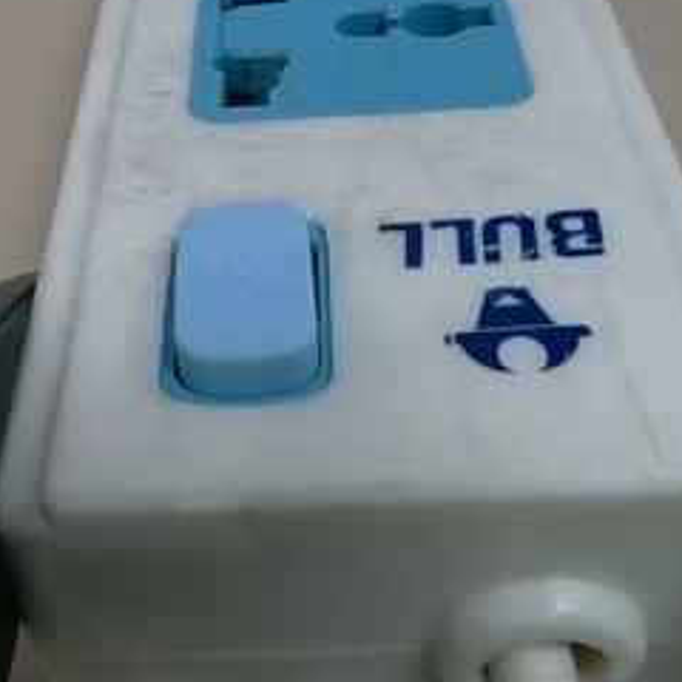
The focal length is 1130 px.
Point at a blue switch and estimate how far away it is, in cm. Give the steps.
Pixel: (245, 331)
Opposite edges: (170, 304), (318, 298)
Size in the image = sqrt((318 - 170)**2 + (304 - 298)**2) = 148 px
True size ~ 1.0 cm
Depth = focal length * true size / size in the image = 1130 * 1.0 / 148 = 7.6 cm
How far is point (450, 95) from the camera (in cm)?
10.0
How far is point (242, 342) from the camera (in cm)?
7.7
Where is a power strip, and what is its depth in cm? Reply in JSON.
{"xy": [396, 399], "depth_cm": 7.7}
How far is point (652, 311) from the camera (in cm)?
8.0
